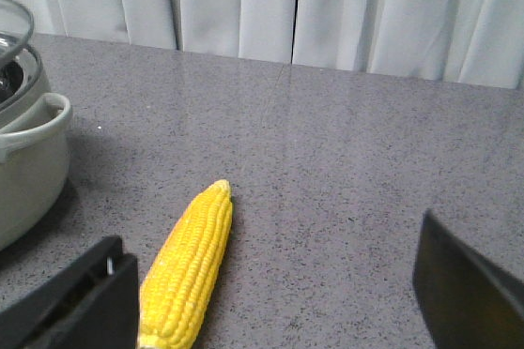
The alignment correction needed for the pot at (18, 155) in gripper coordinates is 7.7 in left and 2.6 in down.
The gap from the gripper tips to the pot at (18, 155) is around 12.3 in.
